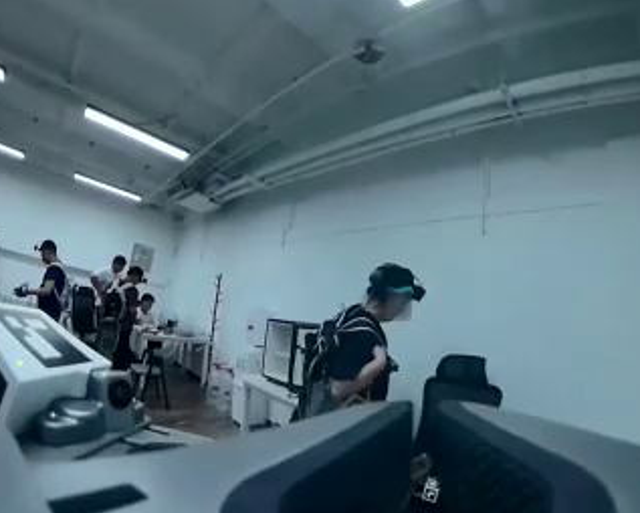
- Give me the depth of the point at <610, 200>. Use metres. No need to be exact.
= 1.35
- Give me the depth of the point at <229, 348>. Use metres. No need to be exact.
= 4.25
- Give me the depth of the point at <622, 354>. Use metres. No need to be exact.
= 1.10
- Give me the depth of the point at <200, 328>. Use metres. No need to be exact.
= 5.06
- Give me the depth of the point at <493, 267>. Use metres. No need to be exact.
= 1.90
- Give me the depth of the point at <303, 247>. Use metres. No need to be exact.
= 3.61
